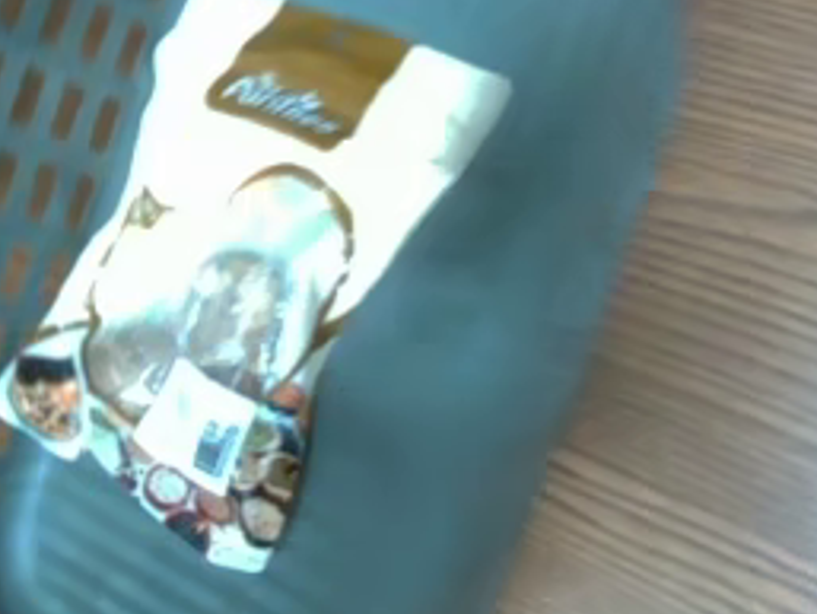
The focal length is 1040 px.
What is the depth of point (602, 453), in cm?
41.3
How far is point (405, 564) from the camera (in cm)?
41.0
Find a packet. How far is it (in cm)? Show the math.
Pixel: (319, 122)
Edges: (119, 485), (357, 24)
Span in pixels = √((357 - 119)² + (485 - 24)²) = 519 px
Real span ≈ 22.0 cm
Depth = focal length × real span / span in pixels = 1040 × 22.0 / 519 = 44.1 cm
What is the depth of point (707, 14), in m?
0.41
